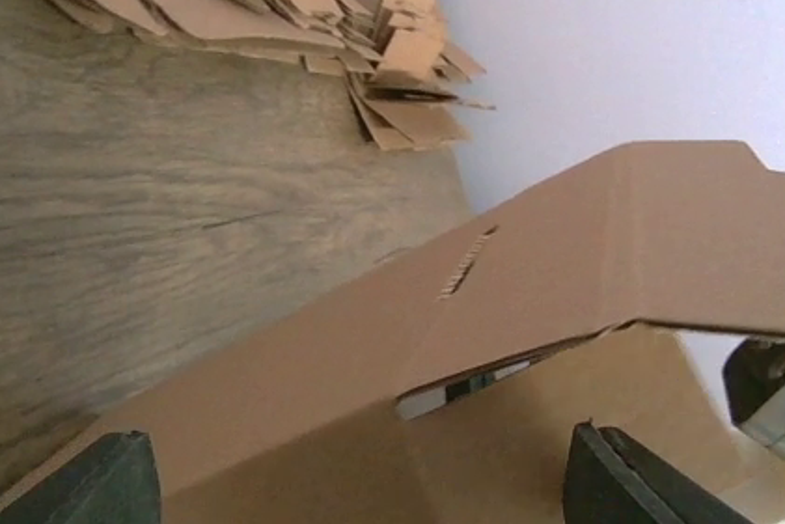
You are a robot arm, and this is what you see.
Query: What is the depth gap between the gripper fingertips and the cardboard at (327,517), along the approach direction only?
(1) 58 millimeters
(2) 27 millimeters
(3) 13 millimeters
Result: (3)
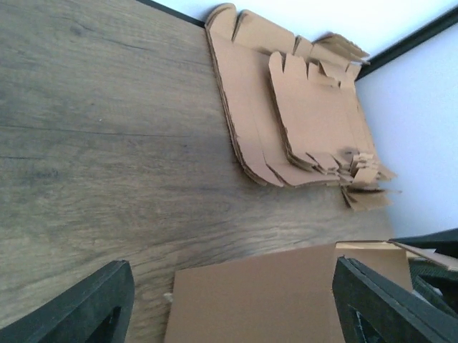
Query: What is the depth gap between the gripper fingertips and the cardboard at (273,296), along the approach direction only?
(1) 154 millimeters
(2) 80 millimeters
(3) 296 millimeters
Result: (2)
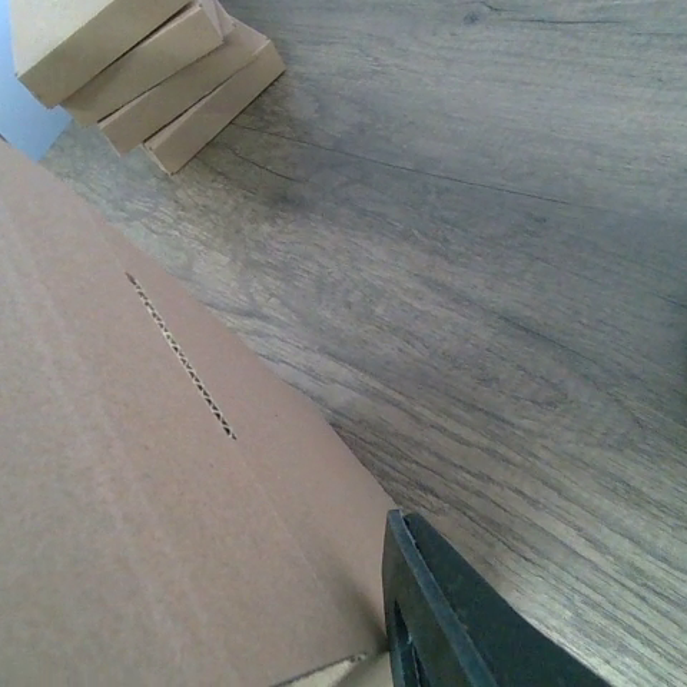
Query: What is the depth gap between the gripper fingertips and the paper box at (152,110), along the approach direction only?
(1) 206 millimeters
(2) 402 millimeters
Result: (2)
